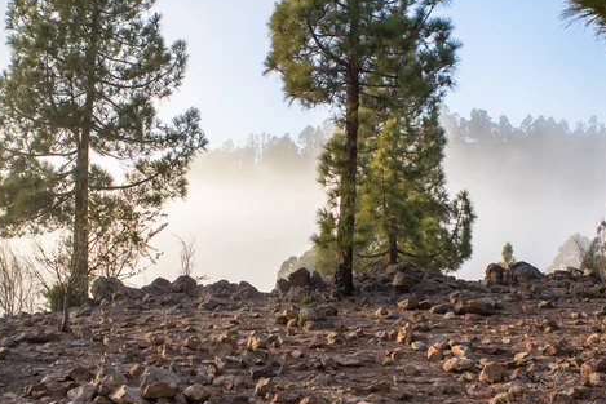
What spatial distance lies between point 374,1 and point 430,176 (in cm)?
571

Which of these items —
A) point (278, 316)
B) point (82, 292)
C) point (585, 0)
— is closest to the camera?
point (585, 0)

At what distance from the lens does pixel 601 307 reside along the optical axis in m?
8.79

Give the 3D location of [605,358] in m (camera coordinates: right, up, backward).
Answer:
(3.11, -1.61, -6.02)

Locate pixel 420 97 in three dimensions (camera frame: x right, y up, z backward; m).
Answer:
(2.20, 1.95, -11.21)

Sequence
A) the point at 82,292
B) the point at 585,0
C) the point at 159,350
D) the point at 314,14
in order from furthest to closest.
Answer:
the point at 82,292 → the point at 314,14 → the point at 159,350 → the point at 585,0

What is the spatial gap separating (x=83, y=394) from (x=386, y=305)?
19.0 feet

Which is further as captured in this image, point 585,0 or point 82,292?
point 82,292

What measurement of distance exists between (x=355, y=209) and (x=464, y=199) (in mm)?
4774

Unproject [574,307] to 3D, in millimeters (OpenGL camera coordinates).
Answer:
(4084, -1593, -8852)

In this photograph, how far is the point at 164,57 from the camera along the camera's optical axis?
16259 millimetres

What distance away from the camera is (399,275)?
1122cm

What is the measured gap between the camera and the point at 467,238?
1493 cm

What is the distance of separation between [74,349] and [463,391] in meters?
4.47

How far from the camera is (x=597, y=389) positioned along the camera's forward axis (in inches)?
205

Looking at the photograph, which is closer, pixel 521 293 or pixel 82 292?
pixel 521 293

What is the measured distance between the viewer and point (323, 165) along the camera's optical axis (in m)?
10.9

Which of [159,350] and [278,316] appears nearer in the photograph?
[159,350]

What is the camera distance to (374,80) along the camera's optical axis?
37.6 ft

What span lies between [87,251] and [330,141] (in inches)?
179

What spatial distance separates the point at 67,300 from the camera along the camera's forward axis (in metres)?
8.12

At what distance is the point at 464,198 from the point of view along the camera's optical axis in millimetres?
14708

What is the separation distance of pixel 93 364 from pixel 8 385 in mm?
841
